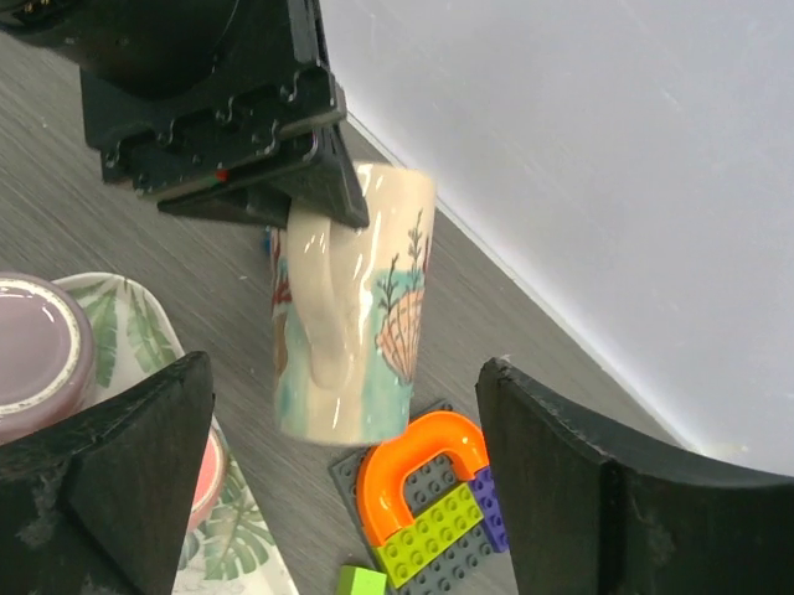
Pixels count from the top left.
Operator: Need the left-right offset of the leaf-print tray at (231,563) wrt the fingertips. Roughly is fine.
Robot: 77 millimeters to the left
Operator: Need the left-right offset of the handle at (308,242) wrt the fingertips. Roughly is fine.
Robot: 16 millimeters to the left
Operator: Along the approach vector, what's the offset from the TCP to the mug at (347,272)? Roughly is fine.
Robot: approx. 80 millimeters
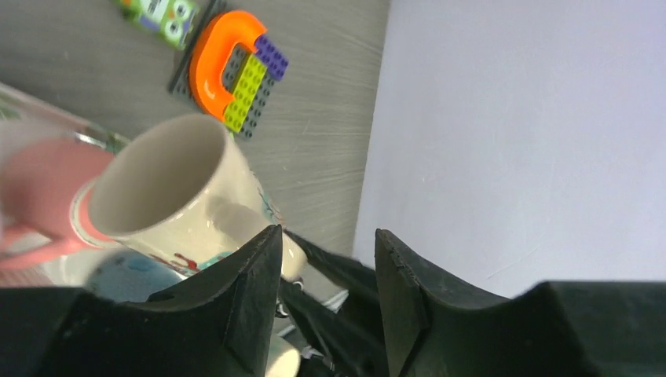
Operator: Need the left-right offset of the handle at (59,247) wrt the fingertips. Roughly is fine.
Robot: 187 millimeters to the left
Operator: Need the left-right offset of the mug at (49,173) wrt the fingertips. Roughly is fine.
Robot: 198 millimeters to the left
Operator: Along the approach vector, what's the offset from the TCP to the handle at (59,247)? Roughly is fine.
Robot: approx. 37 millimeters
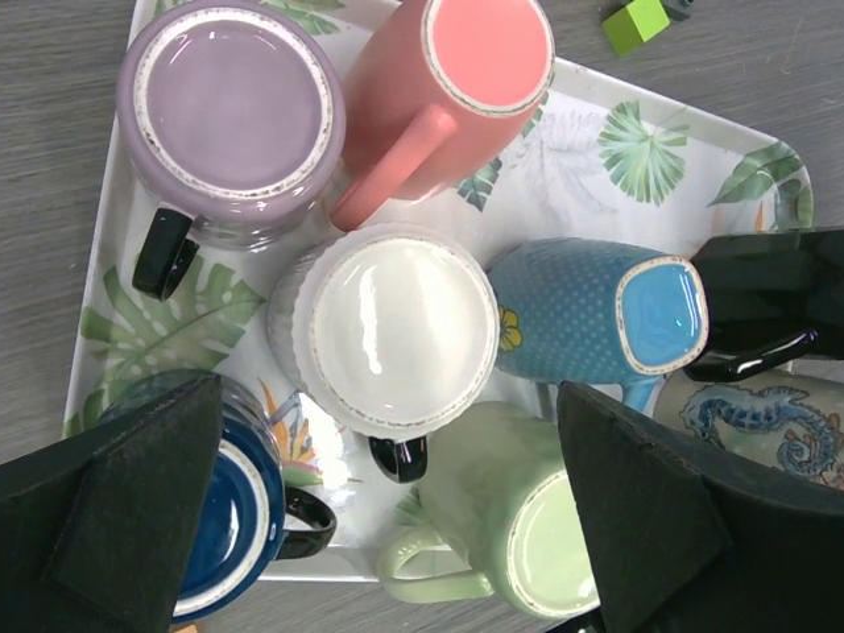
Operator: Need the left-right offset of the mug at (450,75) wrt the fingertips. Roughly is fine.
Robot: 22 millimeters to the right
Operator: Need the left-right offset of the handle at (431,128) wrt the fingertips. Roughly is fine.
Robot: 16 millimeters to the right
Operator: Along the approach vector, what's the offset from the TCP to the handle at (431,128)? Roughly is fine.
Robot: approx. 117 millimeters
